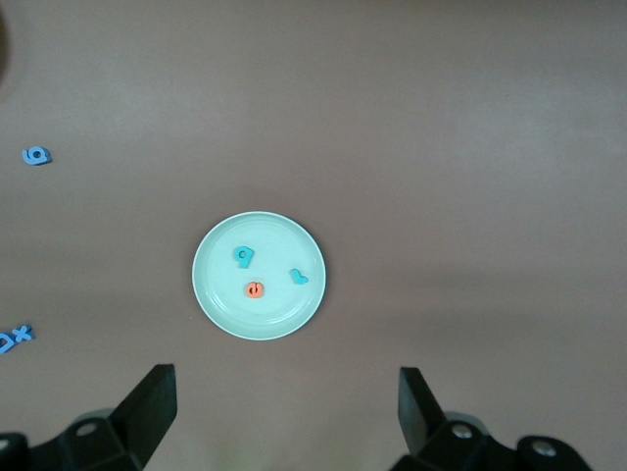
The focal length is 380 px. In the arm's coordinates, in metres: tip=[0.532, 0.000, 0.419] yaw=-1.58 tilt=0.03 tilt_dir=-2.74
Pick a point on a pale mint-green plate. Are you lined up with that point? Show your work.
Pale mint-green plate: at (286, 262)
Going straight down, the gripper lands at: (303, 238)
Offset right in the picture ~ -0.027 m
Offset up in the picture ~ -0.038 m
Picture right, in the arm's axes = (cos(yaw), sin(yaw)) = (cos(-1.58), sin(-1.58)) = (-0.009, -1.000)
Picture up, in the arm's axes = (-sin(yaw), cos(yaw)) = (1.000, -0.009)
Move = offset right * picture right + offset up * picture up = -0.027 * (-0.009, -1.000) + (-0.038) * (1.000, -0.009) = (-0.038, 0.027) m
New position = tip + move = (0.532, 0.000) + (-0.038, 0.027) = (0.494, 0.027) m
Length of the move = sqrt((-0.038)**2 + 0.027**2) = 0.047 m
Lined up (within 0.02 m)? 0.047 >= 0.02, so no
